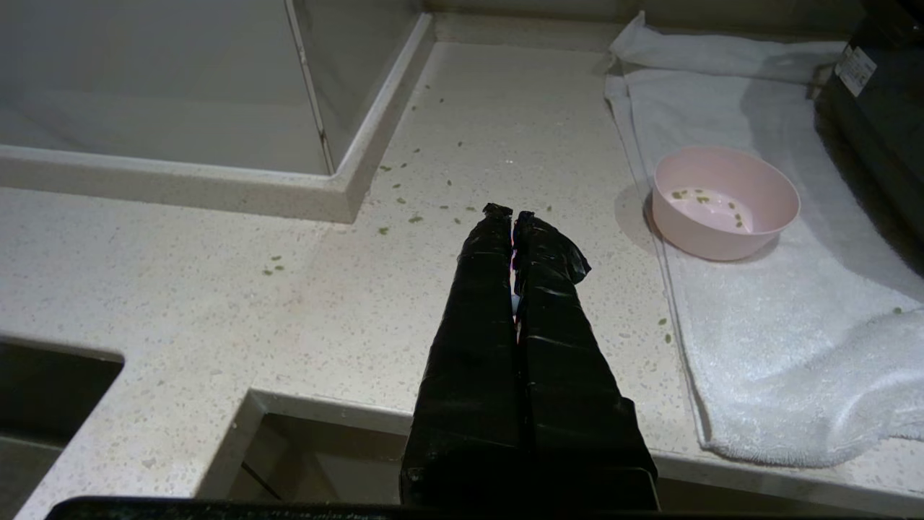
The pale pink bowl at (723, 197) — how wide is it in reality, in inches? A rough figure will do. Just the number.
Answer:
5
